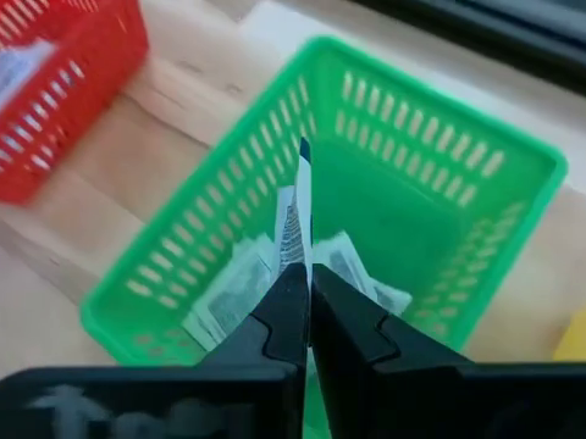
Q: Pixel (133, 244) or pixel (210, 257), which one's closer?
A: Pixel (133, 244)
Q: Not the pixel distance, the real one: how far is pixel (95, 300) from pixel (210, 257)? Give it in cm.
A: 5.8 cm
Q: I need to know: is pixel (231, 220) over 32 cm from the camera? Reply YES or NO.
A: NO
